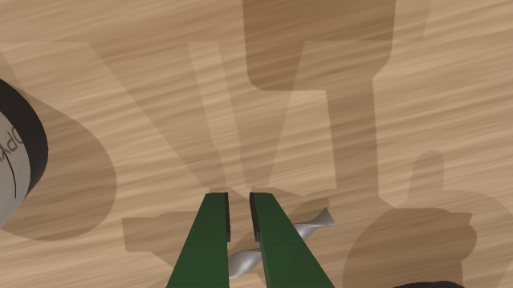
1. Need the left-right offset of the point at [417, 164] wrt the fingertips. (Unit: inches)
Best guess: 2.8 in right.
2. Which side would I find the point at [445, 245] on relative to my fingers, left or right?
Right, judging by the image.
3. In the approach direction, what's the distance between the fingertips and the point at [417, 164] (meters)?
Around 0.006 m forward.
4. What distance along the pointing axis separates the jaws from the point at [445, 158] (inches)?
About 0.3 in, forward only.
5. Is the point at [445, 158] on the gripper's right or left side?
Right!
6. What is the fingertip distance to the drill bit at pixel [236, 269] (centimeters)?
Something like 3.5 cm.
